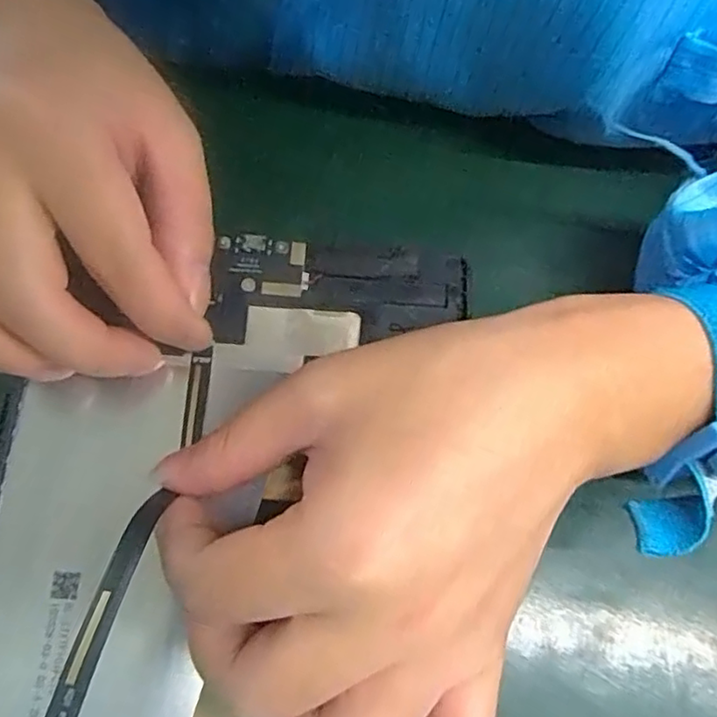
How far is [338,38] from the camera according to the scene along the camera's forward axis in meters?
0.228

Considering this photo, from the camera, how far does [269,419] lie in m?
0.168

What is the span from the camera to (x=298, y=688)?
14.3cm

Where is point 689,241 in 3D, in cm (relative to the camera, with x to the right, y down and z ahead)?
(10.0, -3.5, 20.0)

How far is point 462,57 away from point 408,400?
139 mm

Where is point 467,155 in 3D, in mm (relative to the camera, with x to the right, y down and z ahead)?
(45, -85, 271)

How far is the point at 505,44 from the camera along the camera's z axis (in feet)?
0.706

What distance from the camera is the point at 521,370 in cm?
16.0

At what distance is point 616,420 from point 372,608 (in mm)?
80

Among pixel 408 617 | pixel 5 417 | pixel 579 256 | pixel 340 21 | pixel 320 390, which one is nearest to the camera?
pixel 408 617

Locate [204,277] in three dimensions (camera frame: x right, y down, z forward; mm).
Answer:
(-48, -25, 196)

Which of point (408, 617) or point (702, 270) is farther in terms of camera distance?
point (702, 270)

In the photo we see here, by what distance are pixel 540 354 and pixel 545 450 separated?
0.080 ft

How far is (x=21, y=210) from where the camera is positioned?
6.42 inches

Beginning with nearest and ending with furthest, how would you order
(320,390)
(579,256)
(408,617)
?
(408,617) → (320,390) → (579,256)

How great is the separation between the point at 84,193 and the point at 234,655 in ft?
0.407

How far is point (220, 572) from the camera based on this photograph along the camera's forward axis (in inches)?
5.56

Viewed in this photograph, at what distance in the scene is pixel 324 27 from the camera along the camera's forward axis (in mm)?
222

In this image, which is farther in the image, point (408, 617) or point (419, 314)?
point (419, 314)

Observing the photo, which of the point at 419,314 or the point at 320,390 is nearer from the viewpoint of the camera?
the point at 320,390

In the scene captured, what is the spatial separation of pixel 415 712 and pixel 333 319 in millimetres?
120

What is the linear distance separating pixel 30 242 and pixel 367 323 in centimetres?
10.5

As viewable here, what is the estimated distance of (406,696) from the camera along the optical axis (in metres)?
0.147
